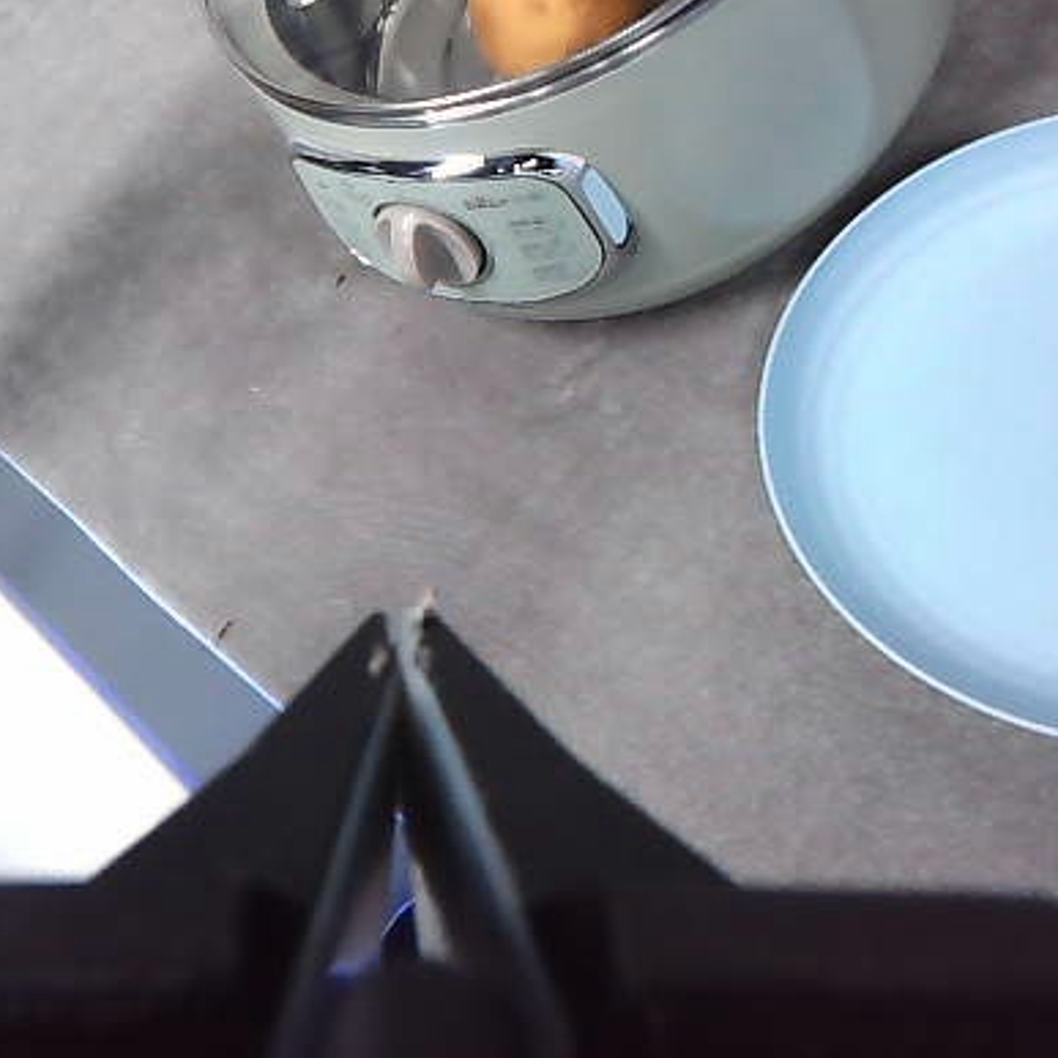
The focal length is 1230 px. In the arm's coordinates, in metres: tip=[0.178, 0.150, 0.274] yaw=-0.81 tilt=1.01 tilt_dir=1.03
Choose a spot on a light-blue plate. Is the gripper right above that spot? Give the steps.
Light-blue plate: pixel (1010, 408)
Going straight down, the gripper lands at: (773, 998)
Error right in the picture ~ 0.098 m
Error up in the picture ~ 0.158 m
Picture right, in the arm's axes = (cos(yaw), sin(yaw)) = (cos(-0.81), sin(-0.81)) = (0.689, -0.724)
Picture up, in the arm's axes = (-sin(yaw), cos(yaw)) = (0.724, 0.689)
Move = error right * picture right + error up * picture up = 0.098 * (0.689, -0.724) + 0.158 * (0.724, 0.689) = (0.182, 0.038) m
New position = tip + move = (0.178, 0.150) + (0.182, 0.038) = (0.360, 0.188) m
Distance to move = sqrt(0.182**2 + 0.038**2) = 0.186 m
Lined up (within 0.02 m)? 0.186 >= 0.02, so no
